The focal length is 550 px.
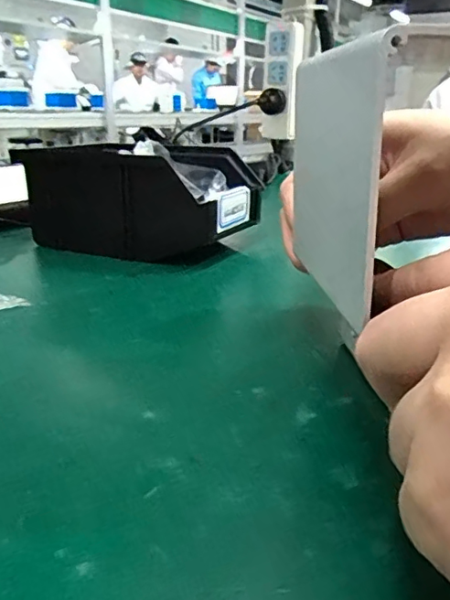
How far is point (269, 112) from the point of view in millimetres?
848

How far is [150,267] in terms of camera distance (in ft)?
1.283

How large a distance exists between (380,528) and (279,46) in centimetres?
81.3

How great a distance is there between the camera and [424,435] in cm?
10.1

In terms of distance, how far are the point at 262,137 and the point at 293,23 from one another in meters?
0.172

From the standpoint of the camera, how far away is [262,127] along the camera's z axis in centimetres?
86.4

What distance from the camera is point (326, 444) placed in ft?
0.625

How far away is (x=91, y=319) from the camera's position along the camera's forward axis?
35.1 centimetres

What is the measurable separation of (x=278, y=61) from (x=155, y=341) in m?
0.612

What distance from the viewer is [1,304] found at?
31.1 centimetres

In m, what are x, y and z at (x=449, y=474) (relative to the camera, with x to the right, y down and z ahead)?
(0.039, 0.030, 0.094)

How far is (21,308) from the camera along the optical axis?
1.039ft

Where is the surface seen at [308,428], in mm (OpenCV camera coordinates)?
(30, 46, 199)

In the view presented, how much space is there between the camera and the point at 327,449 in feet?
0.617

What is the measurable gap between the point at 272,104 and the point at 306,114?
0.644m

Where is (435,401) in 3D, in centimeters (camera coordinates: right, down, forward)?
(3.8, 1.8, 10.0)

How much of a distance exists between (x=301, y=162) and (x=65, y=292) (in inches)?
6.90

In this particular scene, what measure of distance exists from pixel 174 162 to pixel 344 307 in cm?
25.3
